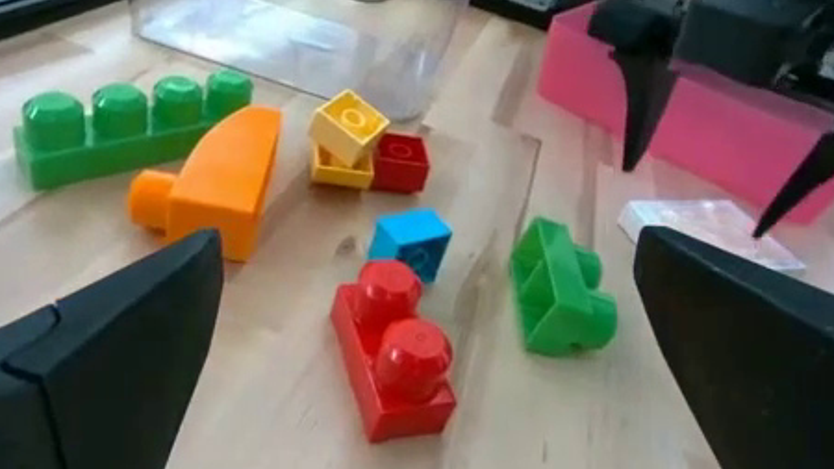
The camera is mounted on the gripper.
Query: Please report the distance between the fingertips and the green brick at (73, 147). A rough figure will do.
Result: approx 24cm
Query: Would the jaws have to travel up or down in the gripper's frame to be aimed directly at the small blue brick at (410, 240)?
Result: Down.
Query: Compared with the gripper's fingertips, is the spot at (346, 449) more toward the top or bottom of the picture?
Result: Bottom.
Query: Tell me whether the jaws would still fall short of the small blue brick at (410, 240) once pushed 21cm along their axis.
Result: No.
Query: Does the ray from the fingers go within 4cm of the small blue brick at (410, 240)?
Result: No.
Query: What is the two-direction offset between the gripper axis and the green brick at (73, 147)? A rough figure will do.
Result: Left by 16cm and down by 4cm.
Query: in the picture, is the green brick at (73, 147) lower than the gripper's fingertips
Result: No.
